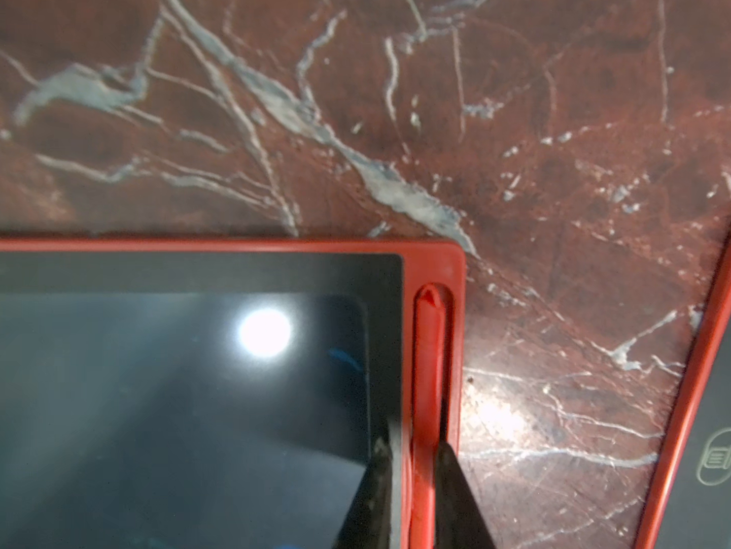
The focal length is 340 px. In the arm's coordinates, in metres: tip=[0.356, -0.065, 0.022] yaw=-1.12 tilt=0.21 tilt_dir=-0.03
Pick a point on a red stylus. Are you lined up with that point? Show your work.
Red stylus: pixel (428, 382)
Where the gripper would land: (410, 451)
Error right in the picture: about 0.005 m
Error up in the picture: about 0.021 m
Picture right, in the arm's axes = (cos(yaw), sin(yaw)) = (cos(-1.12), sin(-1.12)) = (0.436, -0.900)
Picture up, in the arm's axes = (-sin(yaw), cos(yaw)) = (0.900, 0.436)
Move = error right * picture right + error up * picture up = 0.005 * (0.436, -0.900) + 0.021 * (0.900, 0.436) = (0.021, 0.005) m
Goal = tip + move = (0.356, -0.065) + (0.021, 0.005) = (0.377, -0.060) m
Length of the move = sqrt(0.021^2 + 0.005^2) = 0.022 m
Lined up (within 0.02 m)? 0.022 >= 0.02, so no
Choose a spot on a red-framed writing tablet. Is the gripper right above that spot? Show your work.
Red-framed writing tablet: pixel (135, 408)
Where the gripper would land: (410, 451)
Error right in the picture: about -0.072 m
Error up in the picture: about 0.016 m
Picture right, in the arm's axes = (cos(yaw), sin(yaw)) = (cos(-1.12), sin(-1.12)) = (0.436, -0.900)
Picture up, in the arm's axes = (-sin(yaw), cos(yaw)) = (0.900, 0.436)
Move = error right * picture right + error up * picture up = -0.072 * (0.436, -0.900) + 0.016 * (0.900, 0.436) = (-0.017, 0.072) m
Goal = tip + move = (0.356, -0.065) + (-0.017, 0.072) = (0.339, 0.007) m
Length of the move = sqrt((-0.017)^2 + 0.072^2) = 0.074 m
Lined up (within 0.02 m)? 0.074 >= 0.02, so no
